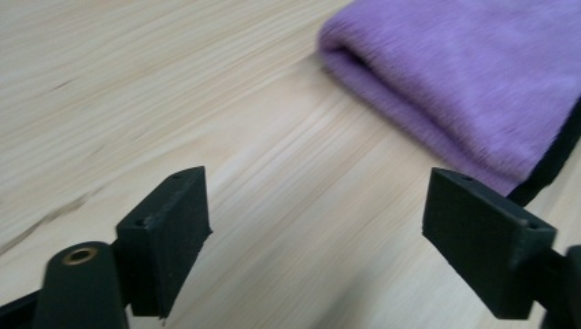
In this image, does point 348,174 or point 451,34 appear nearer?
point 348,174

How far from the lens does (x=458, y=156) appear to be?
158mm

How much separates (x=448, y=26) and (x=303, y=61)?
0.097m

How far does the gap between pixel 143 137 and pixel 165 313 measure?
0.117 m

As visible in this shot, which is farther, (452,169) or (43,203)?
(452,169)

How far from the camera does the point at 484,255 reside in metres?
0.074

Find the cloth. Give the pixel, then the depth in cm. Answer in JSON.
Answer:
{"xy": [473, 88], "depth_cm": 17.1}

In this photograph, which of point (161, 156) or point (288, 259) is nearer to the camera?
point (288, 259)

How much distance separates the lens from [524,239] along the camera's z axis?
64mm

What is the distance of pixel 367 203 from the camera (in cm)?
14.8

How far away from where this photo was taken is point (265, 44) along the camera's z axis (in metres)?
0.209

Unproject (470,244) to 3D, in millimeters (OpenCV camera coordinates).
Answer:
(48, 21, 79)

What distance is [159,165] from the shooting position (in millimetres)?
153

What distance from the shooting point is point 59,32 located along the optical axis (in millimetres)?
206

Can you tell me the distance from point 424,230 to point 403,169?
6.5 cm

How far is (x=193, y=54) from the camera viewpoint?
0.200m

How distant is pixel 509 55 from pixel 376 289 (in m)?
0.174

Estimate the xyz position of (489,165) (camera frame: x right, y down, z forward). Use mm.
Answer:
(101, 0, 150)
